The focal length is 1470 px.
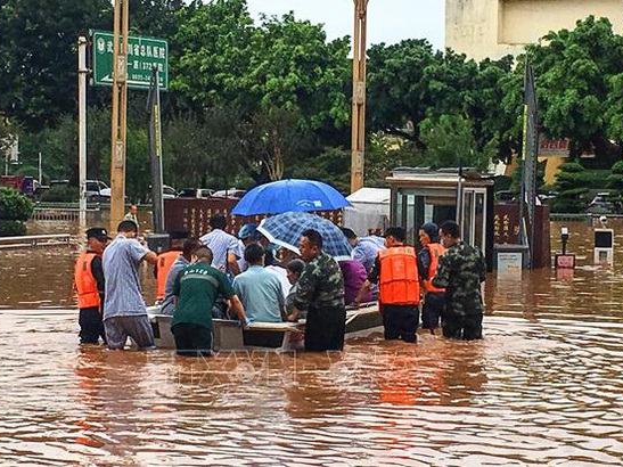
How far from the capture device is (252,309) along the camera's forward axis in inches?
561

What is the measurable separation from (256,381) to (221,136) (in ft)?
150

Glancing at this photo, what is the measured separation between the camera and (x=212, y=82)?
6431 cm

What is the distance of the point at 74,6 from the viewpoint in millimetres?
64266

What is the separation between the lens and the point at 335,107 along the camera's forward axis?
199ft

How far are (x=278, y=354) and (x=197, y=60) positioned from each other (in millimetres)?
51223

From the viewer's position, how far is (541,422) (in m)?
11.0

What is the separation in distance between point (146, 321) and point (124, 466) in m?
5.21

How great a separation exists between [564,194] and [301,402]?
161ft

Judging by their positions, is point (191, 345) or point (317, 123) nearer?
point (191, 345)

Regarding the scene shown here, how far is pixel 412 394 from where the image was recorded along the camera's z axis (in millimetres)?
12212

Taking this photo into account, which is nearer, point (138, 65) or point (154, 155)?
point (154, 155)

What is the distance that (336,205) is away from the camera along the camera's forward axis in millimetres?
19149

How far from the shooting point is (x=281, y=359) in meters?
14.1

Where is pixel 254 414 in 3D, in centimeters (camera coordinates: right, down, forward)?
(-43, 136, 1104)

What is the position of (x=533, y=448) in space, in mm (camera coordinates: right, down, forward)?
(1500, 1451, 9957)

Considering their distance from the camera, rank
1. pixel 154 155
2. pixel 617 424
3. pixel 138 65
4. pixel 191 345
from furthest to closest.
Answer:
pixel 138 65 → pixel 154 155 → pixel 191 345 → pixel 617 424

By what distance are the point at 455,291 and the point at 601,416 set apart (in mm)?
4378

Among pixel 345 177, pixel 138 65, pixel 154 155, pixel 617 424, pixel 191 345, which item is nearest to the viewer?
pixel 617 424

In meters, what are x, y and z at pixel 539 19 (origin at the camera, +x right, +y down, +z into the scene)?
(11.50, -10.78, 74.40)

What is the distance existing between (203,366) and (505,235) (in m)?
16.7

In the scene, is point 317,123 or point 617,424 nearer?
point 617,424

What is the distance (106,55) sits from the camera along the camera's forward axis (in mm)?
35887
